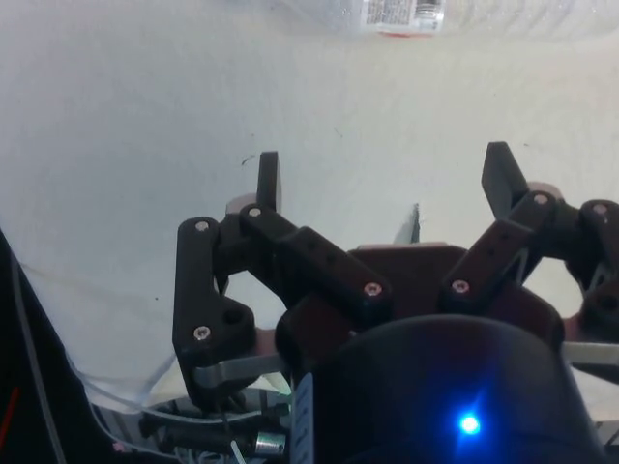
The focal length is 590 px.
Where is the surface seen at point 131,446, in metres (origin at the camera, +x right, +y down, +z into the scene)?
(-0.260, 0.294, 0.855)

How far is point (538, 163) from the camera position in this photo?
0.492 meters

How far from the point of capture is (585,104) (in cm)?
45.1

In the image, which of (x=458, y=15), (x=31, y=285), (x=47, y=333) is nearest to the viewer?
(x=458, y=15)

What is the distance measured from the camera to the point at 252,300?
2.032 feet

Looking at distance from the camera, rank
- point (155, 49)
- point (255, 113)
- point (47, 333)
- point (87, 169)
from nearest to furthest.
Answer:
1. point (155, 49)
2. point (255, 113)
3. point (87, 169)
4. point (47, 333)

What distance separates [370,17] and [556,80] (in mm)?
179

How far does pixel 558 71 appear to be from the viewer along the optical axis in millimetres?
429

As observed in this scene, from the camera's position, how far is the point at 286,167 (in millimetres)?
489

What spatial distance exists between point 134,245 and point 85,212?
0.055 metres

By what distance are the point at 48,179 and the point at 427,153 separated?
315mm

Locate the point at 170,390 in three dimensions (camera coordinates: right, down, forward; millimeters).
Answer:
(-173, 182, 728)

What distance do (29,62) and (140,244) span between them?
192mm

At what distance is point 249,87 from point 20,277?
0.323 metres

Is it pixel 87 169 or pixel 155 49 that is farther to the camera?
pixel 87 169

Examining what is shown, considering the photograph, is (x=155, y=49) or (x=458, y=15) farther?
(x=155, y=49)

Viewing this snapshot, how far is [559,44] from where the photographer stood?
0.414 meters

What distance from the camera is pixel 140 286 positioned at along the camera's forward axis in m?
0.599

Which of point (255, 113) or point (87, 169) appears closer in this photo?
point (255, 113)

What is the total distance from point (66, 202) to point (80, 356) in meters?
0.245

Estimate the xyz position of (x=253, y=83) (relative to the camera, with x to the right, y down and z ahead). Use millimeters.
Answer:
(-42, -116, 431)

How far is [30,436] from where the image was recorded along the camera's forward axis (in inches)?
39.62

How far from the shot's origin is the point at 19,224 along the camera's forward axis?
531 mm
